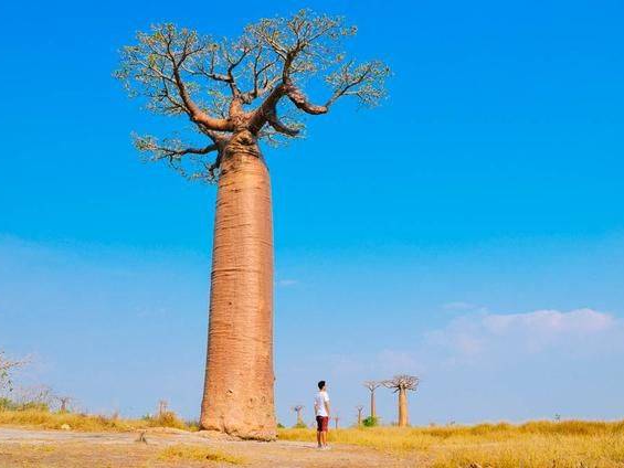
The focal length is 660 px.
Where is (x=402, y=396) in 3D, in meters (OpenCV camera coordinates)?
(3.25, 5.84, 23.78)

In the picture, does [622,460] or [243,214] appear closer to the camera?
[622,460]

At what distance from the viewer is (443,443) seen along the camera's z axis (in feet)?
38.8

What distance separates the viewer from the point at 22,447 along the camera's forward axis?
22.9 ft

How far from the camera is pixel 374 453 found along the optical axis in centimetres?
914

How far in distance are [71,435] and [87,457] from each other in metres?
3.08

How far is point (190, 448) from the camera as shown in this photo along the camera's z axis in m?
7.08

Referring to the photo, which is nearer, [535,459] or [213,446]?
[535,459]

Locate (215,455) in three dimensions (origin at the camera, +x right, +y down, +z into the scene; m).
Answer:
(-0.99, 2.27, 6.84)

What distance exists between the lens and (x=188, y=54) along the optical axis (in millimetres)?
12060

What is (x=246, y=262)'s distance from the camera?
10.8 metres

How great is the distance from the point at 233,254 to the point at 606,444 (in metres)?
6.05

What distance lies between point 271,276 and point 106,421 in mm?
4027

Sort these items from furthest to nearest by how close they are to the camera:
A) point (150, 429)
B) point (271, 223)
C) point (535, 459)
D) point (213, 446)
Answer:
point (271, 223) → point (150, 429) → point (213, 446) → point (535, 459)

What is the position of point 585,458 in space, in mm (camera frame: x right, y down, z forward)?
(2822, 2315, 6804)

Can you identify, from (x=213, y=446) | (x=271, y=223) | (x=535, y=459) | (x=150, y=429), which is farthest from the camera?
(x=271, y=223)

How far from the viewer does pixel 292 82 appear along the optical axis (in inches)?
456

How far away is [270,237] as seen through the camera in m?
11.3

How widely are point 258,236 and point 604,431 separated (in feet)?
25.4

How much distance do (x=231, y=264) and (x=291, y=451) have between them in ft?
11.5

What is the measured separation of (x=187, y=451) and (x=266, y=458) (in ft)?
2.97

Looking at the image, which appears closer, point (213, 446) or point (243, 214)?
point (213, 446)

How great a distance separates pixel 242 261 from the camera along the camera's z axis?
10777mm
